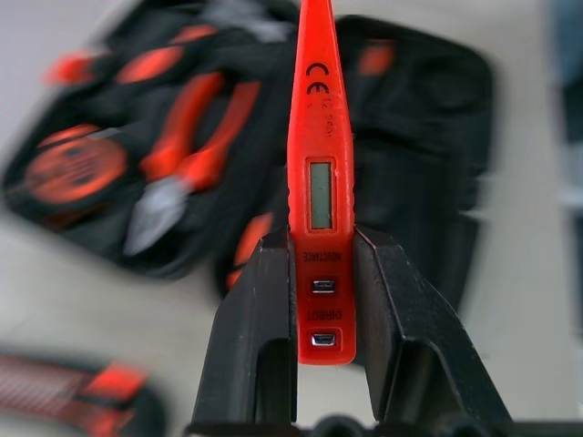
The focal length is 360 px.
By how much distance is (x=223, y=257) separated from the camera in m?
0.213

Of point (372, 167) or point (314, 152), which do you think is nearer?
point (314, 152)

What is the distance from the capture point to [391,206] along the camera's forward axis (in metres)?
0.228

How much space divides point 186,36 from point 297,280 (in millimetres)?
251

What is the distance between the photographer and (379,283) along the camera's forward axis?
0.068m

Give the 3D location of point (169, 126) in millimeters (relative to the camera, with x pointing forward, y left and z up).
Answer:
(239, 80, 63)

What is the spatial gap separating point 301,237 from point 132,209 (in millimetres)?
158

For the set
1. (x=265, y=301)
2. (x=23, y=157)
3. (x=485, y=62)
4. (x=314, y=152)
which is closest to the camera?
(x=265, y=301)

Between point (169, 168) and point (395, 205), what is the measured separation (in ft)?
0.473

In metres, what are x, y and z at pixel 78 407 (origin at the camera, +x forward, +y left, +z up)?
(0.188, 0.111, -0.098)

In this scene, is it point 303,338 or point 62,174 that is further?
point 62,174

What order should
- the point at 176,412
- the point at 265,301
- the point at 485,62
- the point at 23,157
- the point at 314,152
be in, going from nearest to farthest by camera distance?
the point at 265,301 < the point at 314,152 < the point at 176,412 < the point at 23,157 < the point at 485,62

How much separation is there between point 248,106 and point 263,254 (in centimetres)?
18.9

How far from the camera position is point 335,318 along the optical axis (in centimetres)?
9.2

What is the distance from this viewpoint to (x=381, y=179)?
0.758 feet

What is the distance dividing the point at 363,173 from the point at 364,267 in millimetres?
160

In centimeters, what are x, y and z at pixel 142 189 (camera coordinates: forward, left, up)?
(22.0, 9.1, 1.9)

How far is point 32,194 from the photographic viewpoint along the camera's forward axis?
219 mm

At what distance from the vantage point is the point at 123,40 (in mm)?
276

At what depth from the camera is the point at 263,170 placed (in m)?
0.222

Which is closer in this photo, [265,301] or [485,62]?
[265,301]

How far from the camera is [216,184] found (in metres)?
0.225

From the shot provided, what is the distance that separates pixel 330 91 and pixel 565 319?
0.226m
